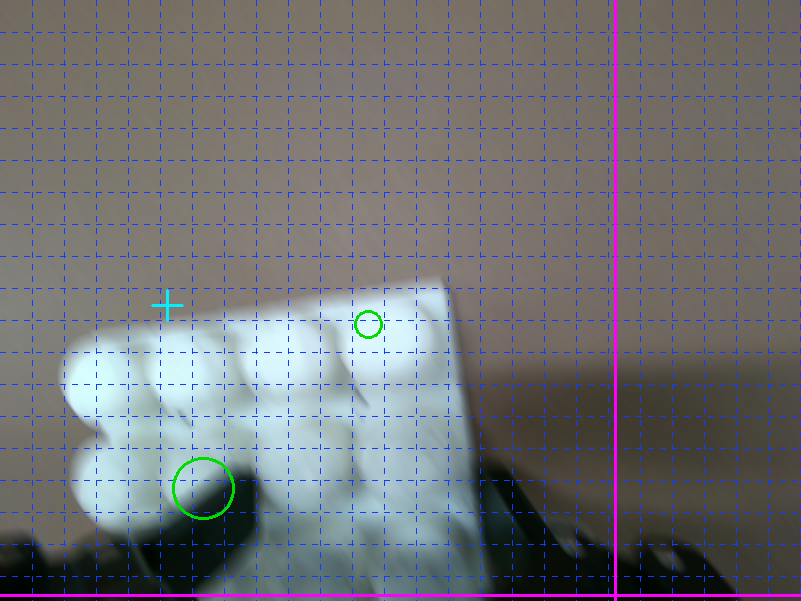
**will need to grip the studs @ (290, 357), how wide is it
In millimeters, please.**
About 29 mm across.

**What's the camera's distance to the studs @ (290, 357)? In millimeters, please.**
Maybe 139 mm.

